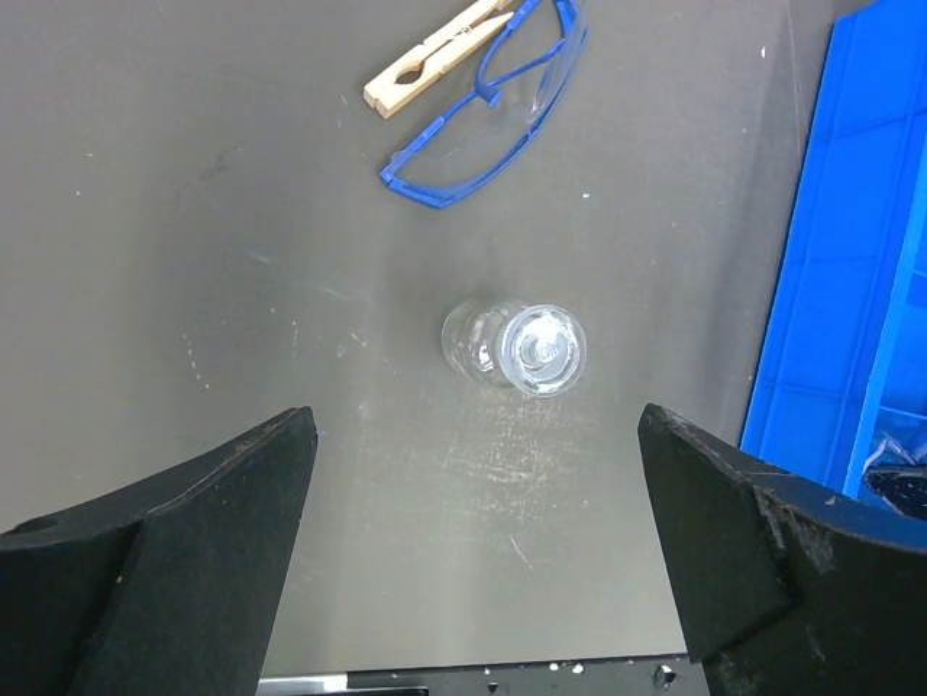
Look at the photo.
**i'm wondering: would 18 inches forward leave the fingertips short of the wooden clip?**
no

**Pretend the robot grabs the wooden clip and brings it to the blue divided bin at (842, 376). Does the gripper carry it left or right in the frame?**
right

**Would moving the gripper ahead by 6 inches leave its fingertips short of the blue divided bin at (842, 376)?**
no

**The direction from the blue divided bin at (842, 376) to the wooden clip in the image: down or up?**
up

